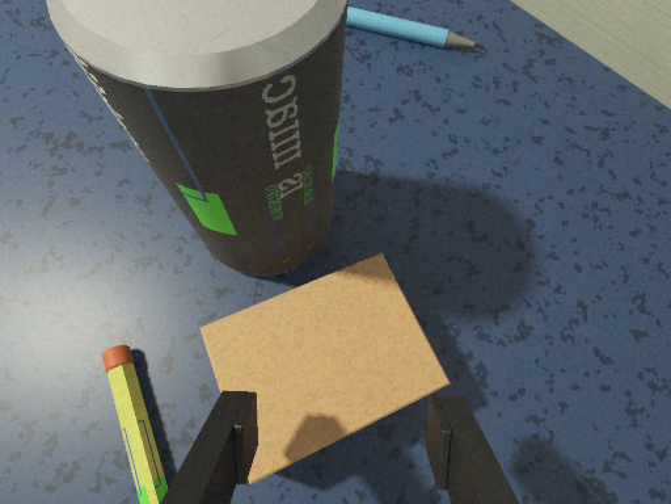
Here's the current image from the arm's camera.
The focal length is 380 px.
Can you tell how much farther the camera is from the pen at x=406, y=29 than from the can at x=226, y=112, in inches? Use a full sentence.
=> The additional distance from the camera to the pen at x=406, y=29, beyond the can at x=226, y=112, is 6.2 in.
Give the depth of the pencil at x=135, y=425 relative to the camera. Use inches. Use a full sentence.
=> The distance between the lens and the pencil at x=135, y=425 is 5.8 in.
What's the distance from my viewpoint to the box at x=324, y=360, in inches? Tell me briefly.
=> The depth of the box at x=324, y=360 is 5.5 in.
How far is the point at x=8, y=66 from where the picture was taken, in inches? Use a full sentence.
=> From the viewpoint of this photo, the point at x=8, y=66 is 8.9 in away.
